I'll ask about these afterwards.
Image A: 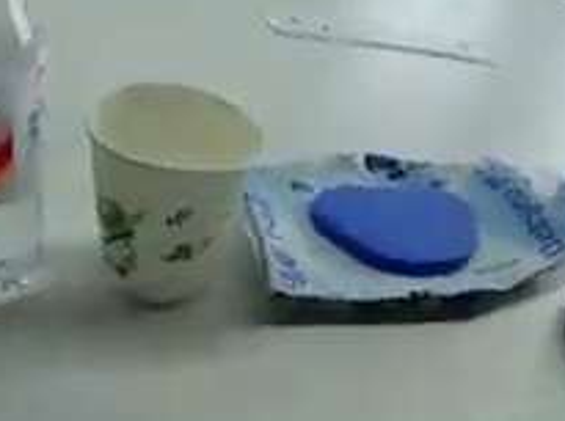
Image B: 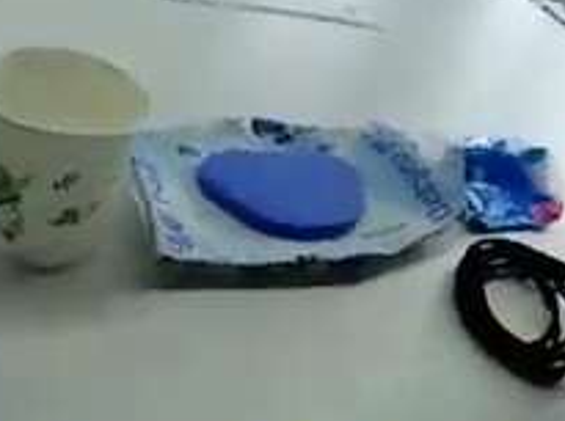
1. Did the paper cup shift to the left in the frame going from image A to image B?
yes
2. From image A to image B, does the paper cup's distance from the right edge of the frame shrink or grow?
grow
